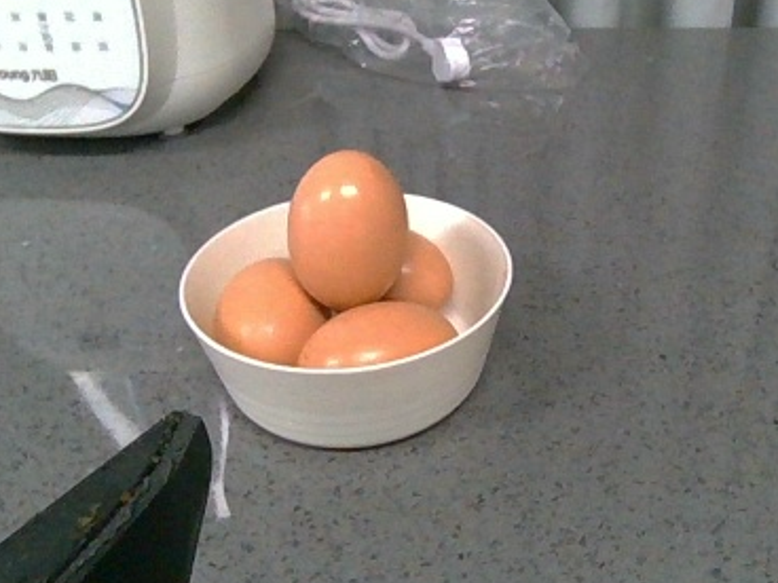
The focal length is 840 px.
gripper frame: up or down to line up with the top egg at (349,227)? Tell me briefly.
Shift down.
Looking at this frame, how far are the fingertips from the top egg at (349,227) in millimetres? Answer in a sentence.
Right now, the top egg at (349,227) is 187 millimeters from the gripper tips.
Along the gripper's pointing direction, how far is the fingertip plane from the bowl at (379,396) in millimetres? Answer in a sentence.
Depth-wise, along the approach, the bowl at (379,396) lies in front of the fingers by 129 millimeters.
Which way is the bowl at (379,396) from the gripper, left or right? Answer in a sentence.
To grasp the bowl at (379,396), the jaws have to slide left.
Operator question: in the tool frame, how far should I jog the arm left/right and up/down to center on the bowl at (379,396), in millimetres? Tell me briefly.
It's 35 millimeters to the left and 103 millimeters down.
